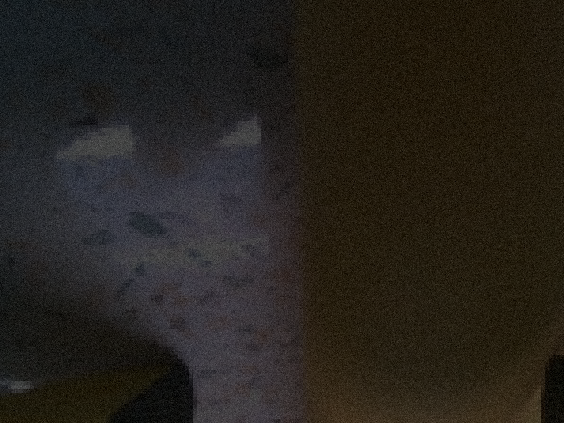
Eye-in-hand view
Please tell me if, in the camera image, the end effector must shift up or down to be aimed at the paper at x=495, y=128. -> up
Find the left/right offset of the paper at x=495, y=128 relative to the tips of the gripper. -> 1.6 centimetres to the right
